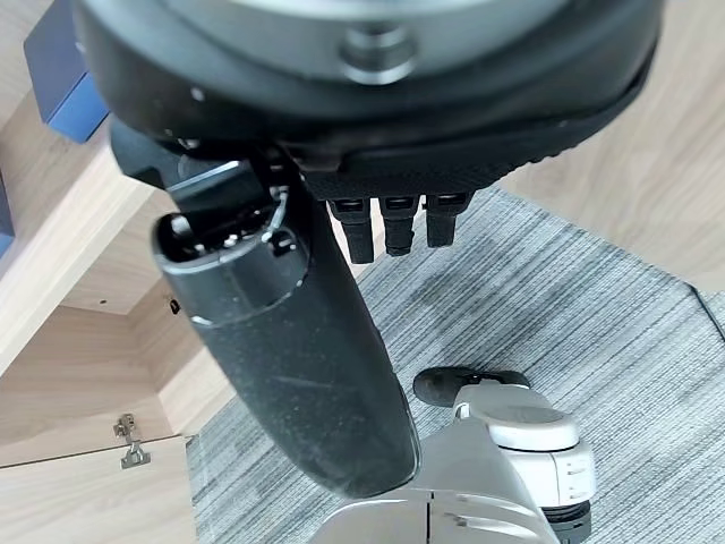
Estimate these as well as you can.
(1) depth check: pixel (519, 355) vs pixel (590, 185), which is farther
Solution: pixel (519, 355)
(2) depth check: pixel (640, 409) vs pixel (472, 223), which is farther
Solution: pixel (472, 223)
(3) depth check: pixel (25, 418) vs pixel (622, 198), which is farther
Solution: pixel (25, 418)
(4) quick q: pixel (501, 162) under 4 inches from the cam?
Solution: yes
